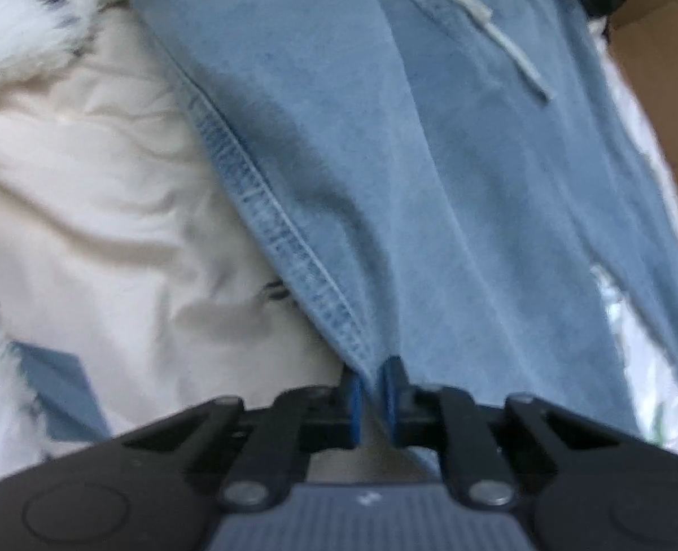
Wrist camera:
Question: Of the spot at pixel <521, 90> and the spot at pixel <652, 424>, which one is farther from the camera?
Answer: the spot at pixel <652, 424>

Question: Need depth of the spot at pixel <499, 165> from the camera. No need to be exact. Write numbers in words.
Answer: two hundred sixty-seven millimetres

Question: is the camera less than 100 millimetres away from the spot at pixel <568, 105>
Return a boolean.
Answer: false

